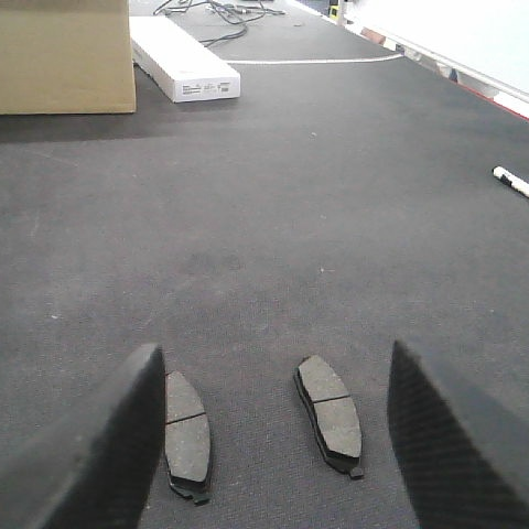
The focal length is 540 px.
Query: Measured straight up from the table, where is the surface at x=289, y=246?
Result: 0.0 centimetres
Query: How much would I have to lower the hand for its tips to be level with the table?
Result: 25.5 centimetres
